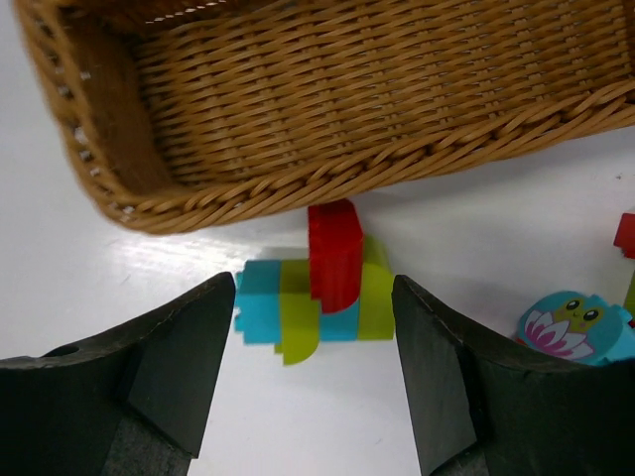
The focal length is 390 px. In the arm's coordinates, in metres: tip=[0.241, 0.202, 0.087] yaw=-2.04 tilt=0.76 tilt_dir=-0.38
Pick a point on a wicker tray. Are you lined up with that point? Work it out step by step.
Wicker tray: pixel (205, 114)
Spot straight below the gripper: (317, 273)
Offset right in the image ≈ -0.065 m
Offset up in the image ≈ 0.076 m
Image right, in the arm's axes = (cos(yaw), sin(yaw)) = (cos(-2.04), sin(-2.04)) = (-0.452, -0.892)
Image up, in the arm's axes = (-sin(yaw), cos(yaw)) = (0.892, -0.452)
Move = offset right × image right + offset up × image up = -0.065 × (-0.452, -0.892) + 0.076 × (0.892, -0.452) = (0.097, 0.024) m
New position = tip + move = (0.241, 0.202) + (0.097, 0.024) = (0.338, 0.226) m
Distance to move = √(0.097² + 0.024²) = 0.100 m
Lined up (within 0.02 m)? 0.100 ≥ 0.02, so no
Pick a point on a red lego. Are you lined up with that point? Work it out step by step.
Red lego: pixel (335, 235)
Spot straight below the gripper: (317, 273)
Offset right in the image ≈ 0.008 m
Offset up in the image ≈ 0.015 m
Image right, in the arm's axes = (cos(yaw), sin(yaw)) = (cos(-2.04), sin(-2.04)) = (-0.452, -0.892)
Image up, in the arm's axes = (-sin(yaw), cos(yaw)) = (0.892, -0.452)
Move = offset right × image right + offset up × image up = 0.008 × (-0.452, -0.892) + 0.015 × (0.892, -0.452) = (0.010, -0.014) m
New position = tip + move = (0.241, 0.202) + (0.010, -0.014) = (0.251, 0.188) m
Distance to move = √(0.010² + (-0.014)²) = 0.017 m
Lined up (within 0.02 m)? 0.017 < 0.02, so yes
